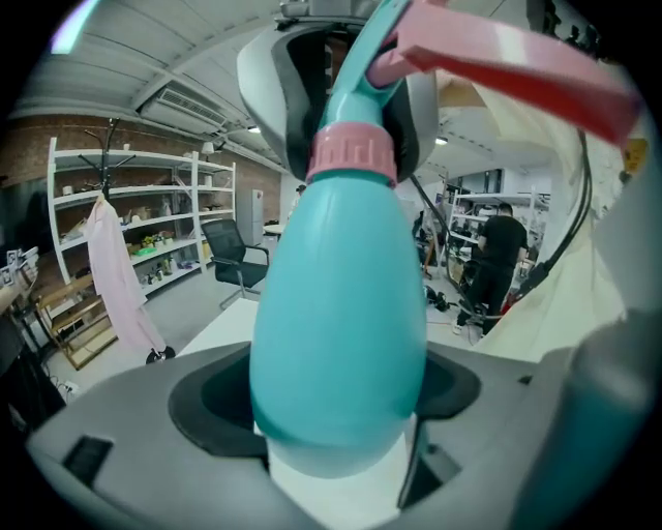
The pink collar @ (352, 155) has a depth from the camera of 0.06 m.
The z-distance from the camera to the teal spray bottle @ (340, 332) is 0.05 m.
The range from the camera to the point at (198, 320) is 1.43 m.
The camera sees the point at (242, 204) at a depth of 3.70 m.
